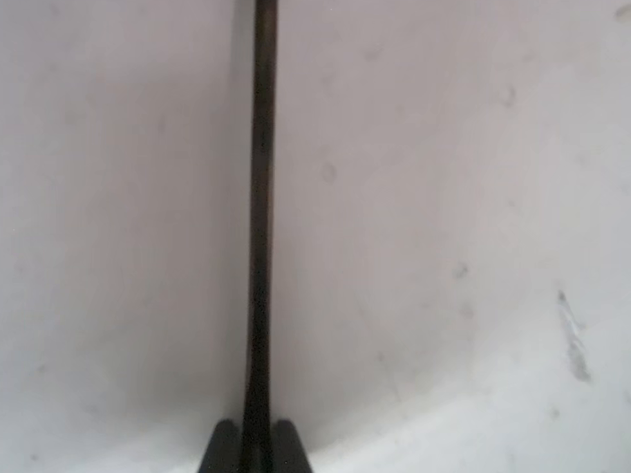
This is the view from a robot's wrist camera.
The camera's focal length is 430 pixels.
[request] How do I get my jaws over to the dark spoon at <261, 150>? Need all three directions. In metres, please.
[reply] 0.001 to the right, 0.057 up, 0.019 forward
